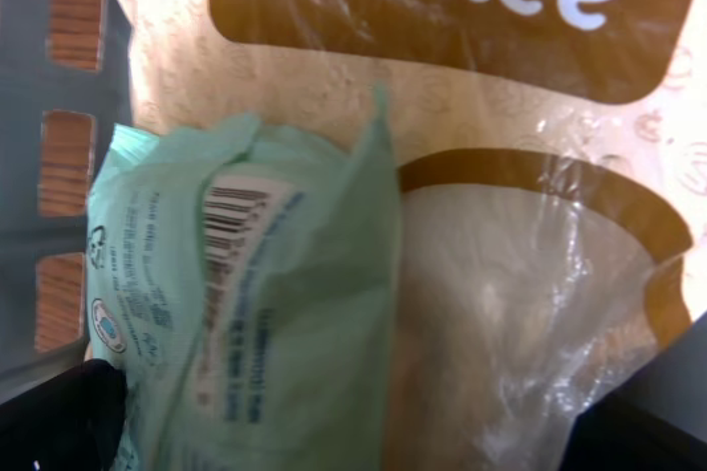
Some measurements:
**Question:** How much should the hand move in the plane at right angles to the fingers to point right at the teal packet? Answer in m. A rough figure will do. Use signs: + is right and up.
**Answer:** -0.01, +0.04

